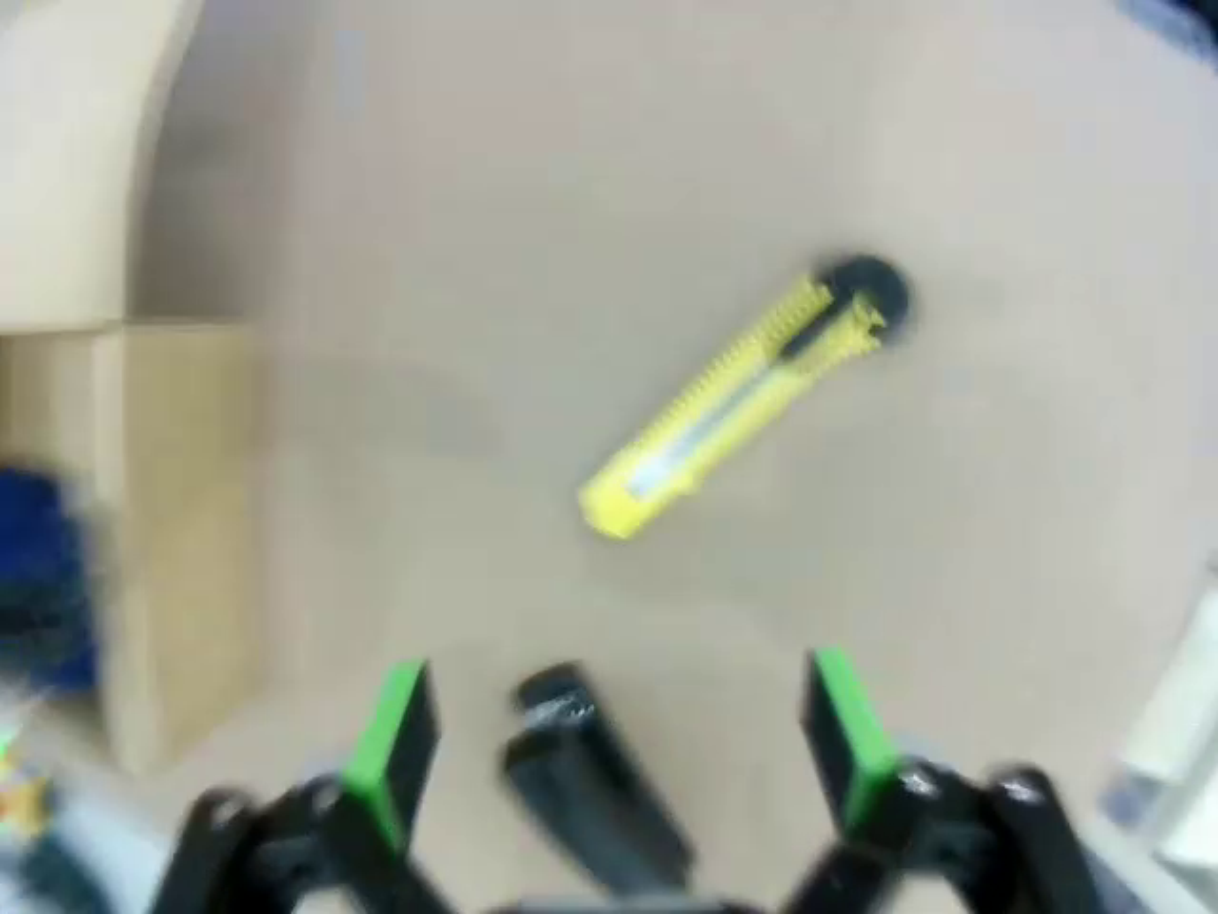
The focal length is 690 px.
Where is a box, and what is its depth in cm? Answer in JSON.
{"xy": [170, 513], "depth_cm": 23.9}
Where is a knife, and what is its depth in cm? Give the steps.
Location: (741, 400)
Edge pixels: (714, 359), (765, 425)
Apparent size = sqrt((765 - 714)^2 + (425 - 359)^2) = 83 px
Physical size: about 3.1 cm
Depth = focal length * physical size / apparent size = 690 * 3.1 / 83 = 25.8 cm
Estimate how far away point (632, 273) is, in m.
0.245
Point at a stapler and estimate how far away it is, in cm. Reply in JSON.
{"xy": [592, 783], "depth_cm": 24.8}
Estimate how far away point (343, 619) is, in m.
0.282
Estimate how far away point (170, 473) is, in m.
0.236
